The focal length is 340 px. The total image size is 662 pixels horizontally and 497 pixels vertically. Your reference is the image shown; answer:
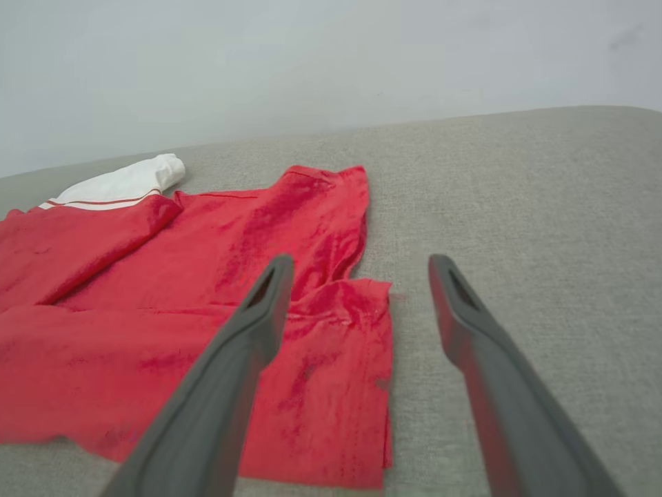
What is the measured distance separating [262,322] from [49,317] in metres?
0.227

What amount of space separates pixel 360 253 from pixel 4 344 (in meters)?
0.233

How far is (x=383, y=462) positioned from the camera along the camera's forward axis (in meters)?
0.147

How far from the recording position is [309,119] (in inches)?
23.31

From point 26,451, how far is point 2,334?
7.7 centimetres

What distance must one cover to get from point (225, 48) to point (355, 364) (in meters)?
0.551

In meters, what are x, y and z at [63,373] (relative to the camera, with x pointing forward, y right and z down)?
(0.202, -0.155, 0.073)

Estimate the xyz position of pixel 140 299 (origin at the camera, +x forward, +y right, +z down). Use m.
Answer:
(0.244, -0.133, 0.036)

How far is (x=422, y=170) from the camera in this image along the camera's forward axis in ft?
1.001

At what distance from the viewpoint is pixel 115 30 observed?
0.540 m

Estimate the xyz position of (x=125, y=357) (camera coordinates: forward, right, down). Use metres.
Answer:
(0.196, -0.115, 0.061)

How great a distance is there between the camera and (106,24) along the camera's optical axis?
536 mm

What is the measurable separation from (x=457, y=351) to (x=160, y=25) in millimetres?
651

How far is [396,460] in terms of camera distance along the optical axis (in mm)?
151

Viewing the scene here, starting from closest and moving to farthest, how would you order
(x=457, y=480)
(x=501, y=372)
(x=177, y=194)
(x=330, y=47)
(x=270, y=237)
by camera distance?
(x=501, y=372)
(x=457, y=480)
(x=270, y=237)
(x=177, y=194)
(x=330, y=47)

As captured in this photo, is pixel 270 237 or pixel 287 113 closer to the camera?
pixel 270 237

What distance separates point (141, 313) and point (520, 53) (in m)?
0.584

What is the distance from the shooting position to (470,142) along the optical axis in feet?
1.091

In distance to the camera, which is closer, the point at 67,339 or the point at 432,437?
the point at 432,437

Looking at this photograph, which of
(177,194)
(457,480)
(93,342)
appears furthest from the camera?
(177,194)

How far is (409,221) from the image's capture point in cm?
25.4

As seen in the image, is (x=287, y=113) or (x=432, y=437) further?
(x=287, y=113)

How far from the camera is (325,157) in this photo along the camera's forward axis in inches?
14.10
